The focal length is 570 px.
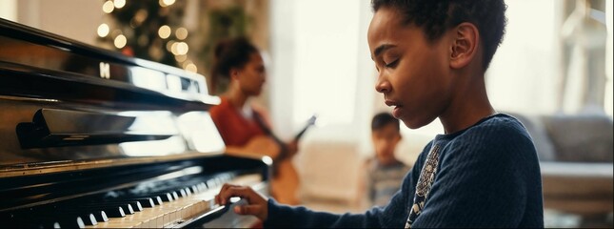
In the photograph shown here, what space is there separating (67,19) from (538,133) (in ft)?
13.6

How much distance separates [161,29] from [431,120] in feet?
10.8

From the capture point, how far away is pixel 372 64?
19.4ft

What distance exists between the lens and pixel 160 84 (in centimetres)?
167

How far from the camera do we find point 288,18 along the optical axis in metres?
6.24

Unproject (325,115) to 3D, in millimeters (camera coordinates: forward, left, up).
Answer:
(6145, -194, -15)

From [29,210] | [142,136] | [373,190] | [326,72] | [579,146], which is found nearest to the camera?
[29,210]

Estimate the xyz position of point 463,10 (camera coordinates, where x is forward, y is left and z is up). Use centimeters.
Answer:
(109, -30, 20)

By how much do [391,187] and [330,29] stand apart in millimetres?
3101

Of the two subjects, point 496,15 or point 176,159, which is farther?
point 176,159

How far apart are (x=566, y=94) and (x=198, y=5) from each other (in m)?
3.88

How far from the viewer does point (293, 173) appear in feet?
12.0

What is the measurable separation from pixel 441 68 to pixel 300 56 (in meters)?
5.16

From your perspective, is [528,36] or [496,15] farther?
[528,36]

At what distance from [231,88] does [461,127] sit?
8.39 ft

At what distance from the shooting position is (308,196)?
6.24 metres

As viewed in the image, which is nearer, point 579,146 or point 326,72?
point 579,146

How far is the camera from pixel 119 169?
56.9 inches

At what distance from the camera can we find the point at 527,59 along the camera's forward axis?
5.59m

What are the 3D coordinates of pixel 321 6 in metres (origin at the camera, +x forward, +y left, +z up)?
(6.14, -0.15, 1.16)

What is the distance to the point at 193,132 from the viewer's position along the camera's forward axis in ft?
6.15

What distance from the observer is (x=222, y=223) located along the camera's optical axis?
1598 mm

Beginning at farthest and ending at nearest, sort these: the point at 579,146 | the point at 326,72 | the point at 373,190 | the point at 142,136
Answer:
the point at 326,72, the point at 579,146, the point at 373,190, the point at 142,136
